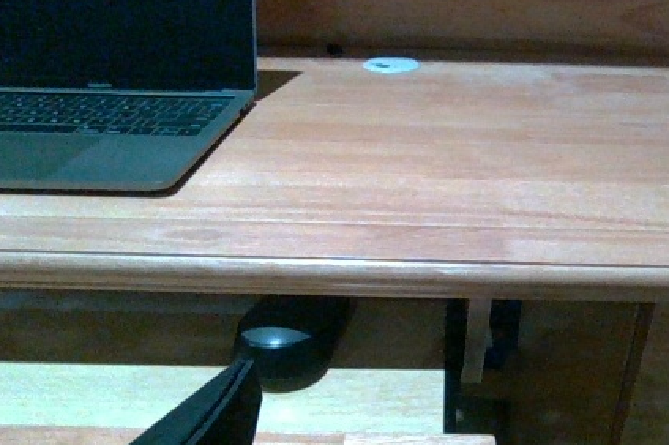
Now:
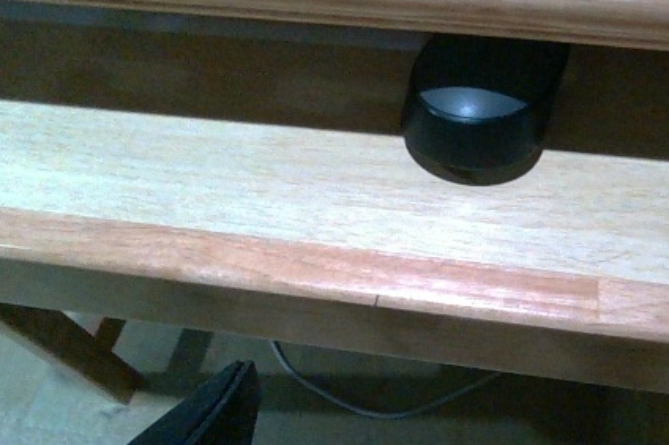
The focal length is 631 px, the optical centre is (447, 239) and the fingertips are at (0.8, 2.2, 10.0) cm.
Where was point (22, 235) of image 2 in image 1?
out of view
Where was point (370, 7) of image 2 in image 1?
[207, 279]
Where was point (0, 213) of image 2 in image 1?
out of view
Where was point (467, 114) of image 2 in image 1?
[272, 343]
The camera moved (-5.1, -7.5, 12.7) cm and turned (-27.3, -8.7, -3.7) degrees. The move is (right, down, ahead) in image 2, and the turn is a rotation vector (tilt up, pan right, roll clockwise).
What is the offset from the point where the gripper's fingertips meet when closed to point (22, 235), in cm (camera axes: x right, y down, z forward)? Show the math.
Same point in image 1: out of view, so can't triangulate
Depth by eye ≈ 22.4 cm
Right of the camera ≈ -15.3 cm
Down from the camera ≈ -0.1 cm
From the fingertips = (right, down, depth) − fingertips = (-15.3, -0.1, 22.4) − (0.8, 2.2, 10.0) = (-16.1, -2.3, 12.4) cm
Between the fingers? no
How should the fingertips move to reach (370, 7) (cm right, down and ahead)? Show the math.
Same point in image 1: (207, 279)
Lens distortion: small
Without the rotation = (207, 279) rotated by (27.3, 8.7, 3.7) degrees = (304, -46)
Parallax in x = 304 − 370 = -66 px
Pixels from centre = 304 − 447 = -143 px
Depth = (focal length × move right − pixels from centre × move ahead) ÷ parallax = (631 × (-5.1) − (-143) × 12.7) ÷ (-66) = (-3218.1 − (-1816.1)) ÷ (-66) = -1402 ÷ (-66) = 21.2 cm
Right of the camera = (x − centre x) × depth ÷ focal length = (370 − 447) × 21.2 ÷ 631 = -2.6 cm
Down from the camera = (y − centre y) × depth ÷ focal length = (7 − 239) × 21.2 ÷ 631 = -7.8 cm
From the fingertips = (right, down, depth) − fingertips = (-2.6, -7.8, 21.2) − (0.8, 2.2, 10.0) = (-3.4, -10.0, 11.2) cm
Between the fingers? no
